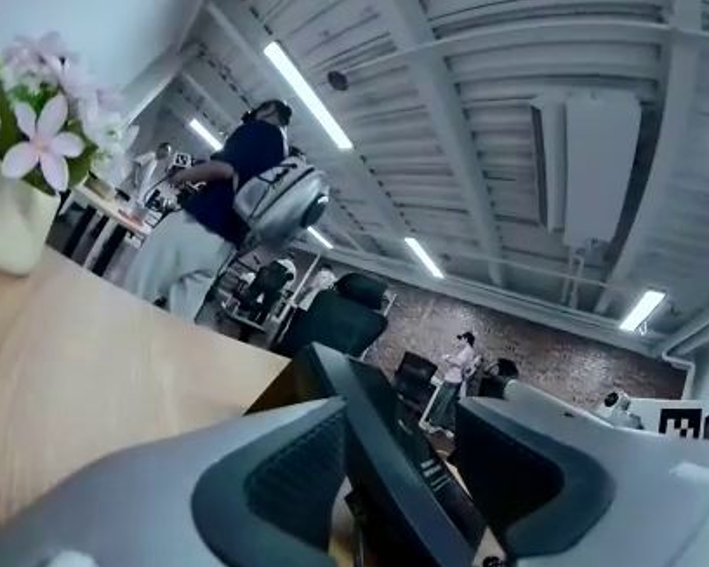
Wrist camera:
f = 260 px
the spot at pixel (178, 348) / the spot at pixel (398, 73) distance (meters) = 2.68
lens-to-spot at pixel (508, 333) distance (meters) = 3.81
larger camera distance the spot at pixel (398, 73) or the spot at pixel (546, 383) = spot at pixel (546, 383)
viewer distance to the spot at pixel (178, 348) (meters) = 0.28
the spot at pixel (404, 390) depth estimate (meters) = 3.43
the spot at pixel (515, 346) depth from viewpoint (meters) = 3.65
measured depth of the spot at pixel (485, 348) (meters) = 3.93
the spot at pixel (508, 333) to the spot at pixel (485, 348) dist (meters) = 0.46
